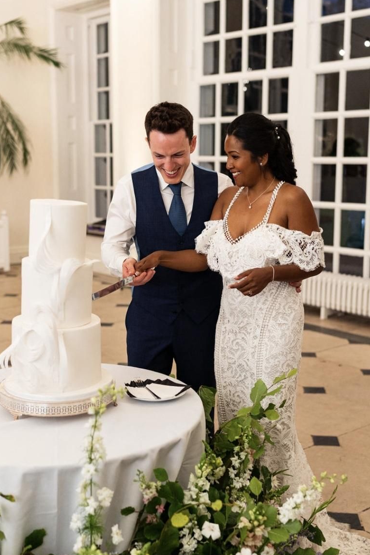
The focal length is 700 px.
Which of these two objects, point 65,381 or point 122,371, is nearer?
point 65,381

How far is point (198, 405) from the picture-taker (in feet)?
6.80

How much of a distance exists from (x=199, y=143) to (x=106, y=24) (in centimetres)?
269

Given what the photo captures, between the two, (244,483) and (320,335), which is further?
(320,335)

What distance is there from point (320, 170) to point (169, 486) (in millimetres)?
5515

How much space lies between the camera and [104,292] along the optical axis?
2182mm

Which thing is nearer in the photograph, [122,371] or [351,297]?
[122,371]

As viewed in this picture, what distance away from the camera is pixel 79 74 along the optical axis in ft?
32.9

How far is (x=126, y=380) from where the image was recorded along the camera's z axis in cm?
227

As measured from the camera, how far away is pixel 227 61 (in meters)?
7.65

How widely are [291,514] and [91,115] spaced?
889 cm

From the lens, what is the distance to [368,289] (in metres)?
6.13

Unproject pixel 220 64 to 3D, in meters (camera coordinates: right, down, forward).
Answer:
(0.39, -2.34, 7.70)

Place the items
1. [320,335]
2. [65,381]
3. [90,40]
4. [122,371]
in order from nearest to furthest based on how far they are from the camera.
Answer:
[65,381] < [122,371] < [320,335] < [90,40]

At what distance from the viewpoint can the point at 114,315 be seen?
22.8 ft

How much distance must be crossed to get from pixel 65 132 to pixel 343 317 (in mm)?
5233

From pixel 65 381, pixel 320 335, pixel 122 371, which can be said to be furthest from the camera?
pixel 320 335

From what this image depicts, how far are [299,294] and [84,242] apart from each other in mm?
1013

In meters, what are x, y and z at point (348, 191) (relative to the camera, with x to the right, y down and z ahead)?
(1.55, -0.82, 6.63)

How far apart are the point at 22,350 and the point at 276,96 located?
5.82 metres

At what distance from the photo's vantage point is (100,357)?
202cm

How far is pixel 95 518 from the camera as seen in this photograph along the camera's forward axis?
1667 mm

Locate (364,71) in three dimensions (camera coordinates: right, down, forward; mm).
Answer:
(1643, -1881, 6378)
